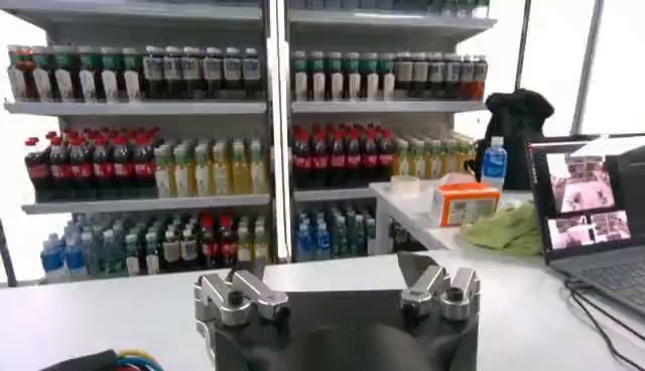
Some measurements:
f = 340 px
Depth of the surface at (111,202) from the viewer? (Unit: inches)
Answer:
49
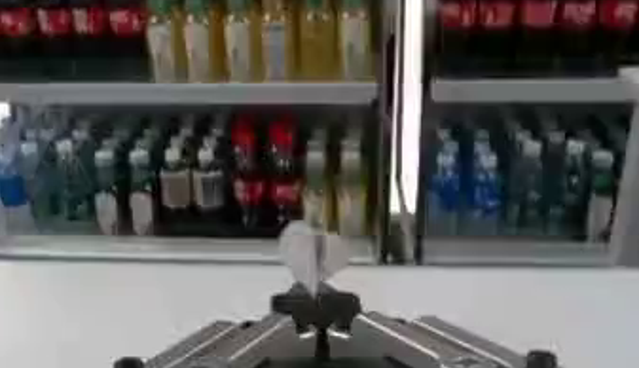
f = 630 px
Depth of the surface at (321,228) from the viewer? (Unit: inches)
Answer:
50
